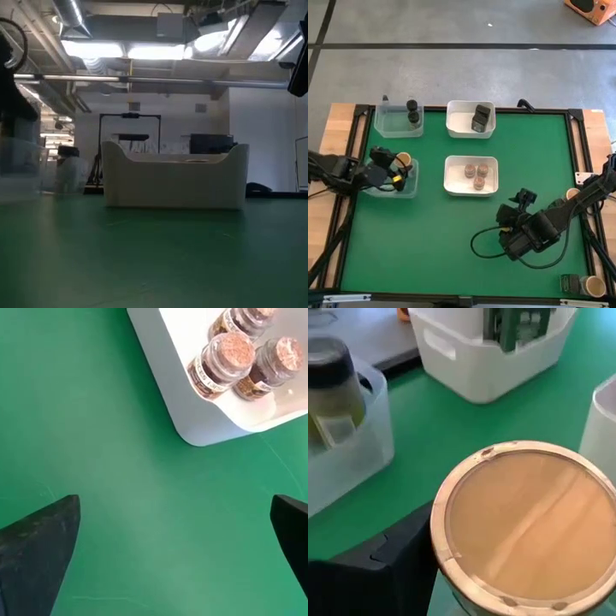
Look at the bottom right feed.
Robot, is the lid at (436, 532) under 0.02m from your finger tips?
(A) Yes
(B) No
(B)
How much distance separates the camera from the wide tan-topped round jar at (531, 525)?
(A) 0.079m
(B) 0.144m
(A)
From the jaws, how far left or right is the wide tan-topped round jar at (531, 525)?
0.002m to the right
